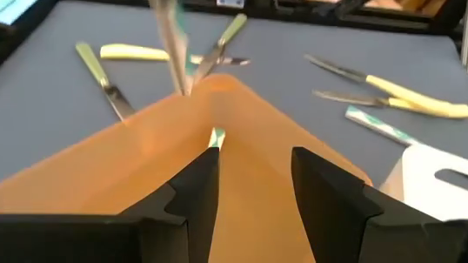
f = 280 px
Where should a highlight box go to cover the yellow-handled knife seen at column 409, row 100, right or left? right
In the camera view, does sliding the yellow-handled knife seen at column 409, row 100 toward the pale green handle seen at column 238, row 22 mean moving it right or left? left
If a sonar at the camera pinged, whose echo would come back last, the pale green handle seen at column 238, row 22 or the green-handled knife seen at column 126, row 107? the pale green handle
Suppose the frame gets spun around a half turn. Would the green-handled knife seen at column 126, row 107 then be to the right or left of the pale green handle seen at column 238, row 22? right
